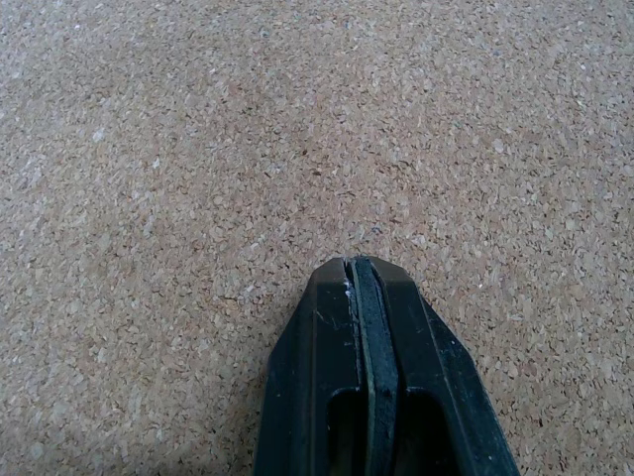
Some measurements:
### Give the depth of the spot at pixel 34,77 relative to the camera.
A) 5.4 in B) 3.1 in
A

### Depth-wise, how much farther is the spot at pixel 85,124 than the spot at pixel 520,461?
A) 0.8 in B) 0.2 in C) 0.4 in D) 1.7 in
D

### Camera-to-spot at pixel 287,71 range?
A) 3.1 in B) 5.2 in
B

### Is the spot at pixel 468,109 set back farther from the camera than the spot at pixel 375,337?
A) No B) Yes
B

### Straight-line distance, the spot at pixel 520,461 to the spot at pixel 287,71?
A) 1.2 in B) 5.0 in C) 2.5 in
B

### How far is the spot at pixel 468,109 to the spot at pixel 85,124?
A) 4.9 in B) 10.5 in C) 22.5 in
A

